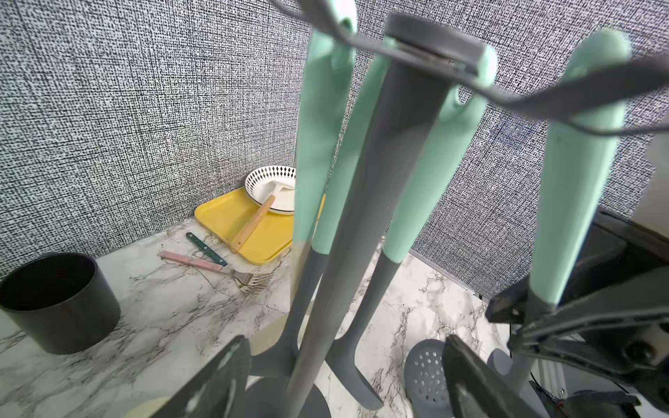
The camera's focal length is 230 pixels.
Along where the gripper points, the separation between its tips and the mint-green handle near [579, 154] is 0.009 metres.
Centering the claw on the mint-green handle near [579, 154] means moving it 0.073 metres right and 0.071 metres up.
